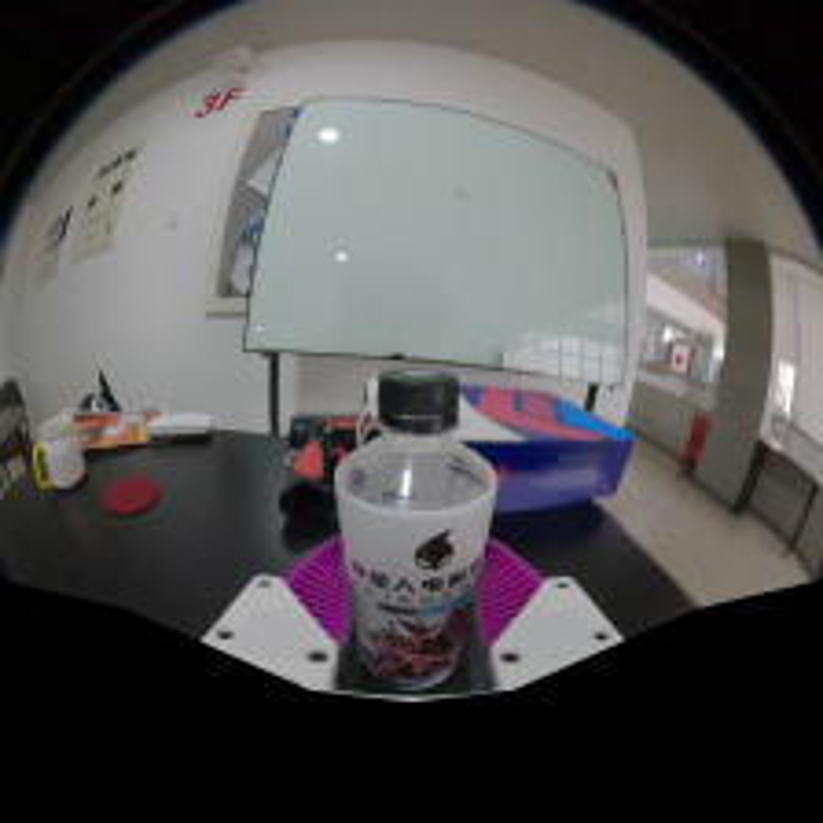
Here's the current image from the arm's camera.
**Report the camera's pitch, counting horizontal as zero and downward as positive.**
17°

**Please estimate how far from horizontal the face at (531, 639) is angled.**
18°

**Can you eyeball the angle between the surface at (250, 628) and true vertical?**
75°

